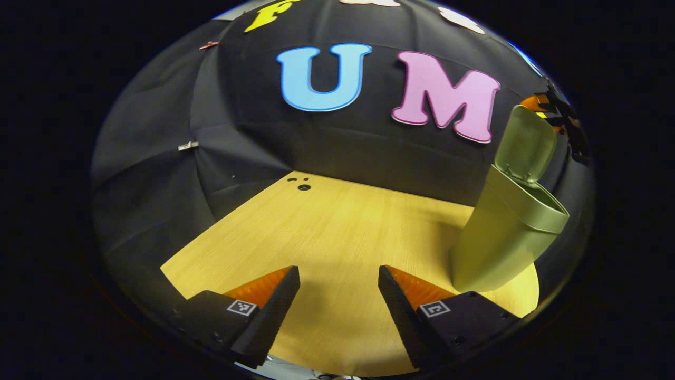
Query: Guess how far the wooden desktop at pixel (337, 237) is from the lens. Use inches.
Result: 17.6 in
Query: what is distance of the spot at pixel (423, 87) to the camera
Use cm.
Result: 37.6 cm
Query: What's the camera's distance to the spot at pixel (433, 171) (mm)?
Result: 550 mm
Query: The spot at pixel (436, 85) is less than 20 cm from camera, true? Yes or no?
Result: No
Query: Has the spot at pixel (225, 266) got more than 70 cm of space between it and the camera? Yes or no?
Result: No
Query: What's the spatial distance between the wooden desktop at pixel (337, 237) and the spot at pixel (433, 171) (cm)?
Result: 43.4 cm
